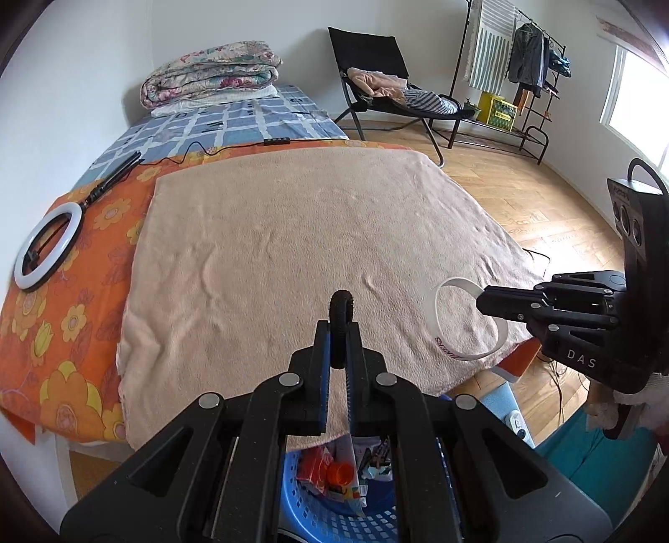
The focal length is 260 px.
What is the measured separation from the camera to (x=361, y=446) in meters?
0.382

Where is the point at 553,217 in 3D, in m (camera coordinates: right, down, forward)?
(1.464, -0.315, 1.253)

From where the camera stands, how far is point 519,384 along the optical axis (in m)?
0.533

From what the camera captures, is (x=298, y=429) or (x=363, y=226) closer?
(x=298, y=429)

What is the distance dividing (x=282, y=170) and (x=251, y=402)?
487mm

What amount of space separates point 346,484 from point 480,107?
95.93 inches

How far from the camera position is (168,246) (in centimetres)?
32.3

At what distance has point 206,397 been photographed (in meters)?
0.065

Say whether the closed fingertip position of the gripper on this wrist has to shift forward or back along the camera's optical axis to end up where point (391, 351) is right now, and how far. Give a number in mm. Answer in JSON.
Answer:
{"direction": "forward", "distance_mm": 133}

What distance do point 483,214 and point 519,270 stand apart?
158 millimetres

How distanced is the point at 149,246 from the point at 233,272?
0.160m

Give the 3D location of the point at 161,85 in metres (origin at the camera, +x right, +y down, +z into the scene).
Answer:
(-0.854, -0.876, 0.804)

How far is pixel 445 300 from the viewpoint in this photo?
31.8 cm

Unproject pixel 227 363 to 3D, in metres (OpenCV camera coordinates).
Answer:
(-0.111, 0.101, 0.232)

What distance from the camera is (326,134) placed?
0.728m

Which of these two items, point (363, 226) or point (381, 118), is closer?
point (363, 226)

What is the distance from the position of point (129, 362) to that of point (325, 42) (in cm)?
197.1

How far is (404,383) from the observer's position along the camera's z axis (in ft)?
0.246

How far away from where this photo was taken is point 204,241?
1.106 feet

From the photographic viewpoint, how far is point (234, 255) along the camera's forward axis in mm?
326

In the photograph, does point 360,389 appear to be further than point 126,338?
No

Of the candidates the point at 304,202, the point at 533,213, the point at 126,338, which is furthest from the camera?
the point at 533,213

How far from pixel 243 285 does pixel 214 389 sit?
12.9 centimetres

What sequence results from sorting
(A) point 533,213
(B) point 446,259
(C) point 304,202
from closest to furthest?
(B) point 446,259 < (C) point 304,202 < (A) point 533,213

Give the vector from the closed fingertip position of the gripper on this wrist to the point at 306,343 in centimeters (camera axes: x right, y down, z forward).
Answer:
(-3.1, 4.9, 13.1)

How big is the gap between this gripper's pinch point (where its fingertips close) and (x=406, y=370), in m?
0.162

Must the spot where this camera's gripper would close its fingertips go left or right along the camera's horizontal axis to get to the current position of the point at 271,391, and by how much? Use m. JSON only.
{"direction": "left", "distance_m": 0.020}
